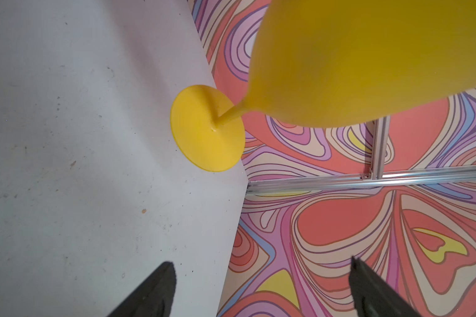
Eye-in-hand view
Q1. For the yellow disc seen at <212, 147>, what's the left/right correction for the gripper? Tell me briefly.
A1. Best guess: 3.7 centimetres left.

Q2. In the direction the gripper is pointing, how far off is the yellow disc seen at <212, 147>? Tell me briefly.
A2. 9.9 centimetres along the approach axis.

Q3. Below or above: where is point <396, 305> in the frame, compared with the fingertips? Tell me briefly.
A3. In the frame, point <396, 305> is below the fingertips.

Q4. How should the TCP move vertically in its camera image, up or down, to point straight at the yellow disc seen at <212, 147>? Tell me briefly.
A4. Up, in the camera frame.

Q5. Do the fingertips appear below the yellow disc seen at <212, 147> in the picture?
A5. Yes.

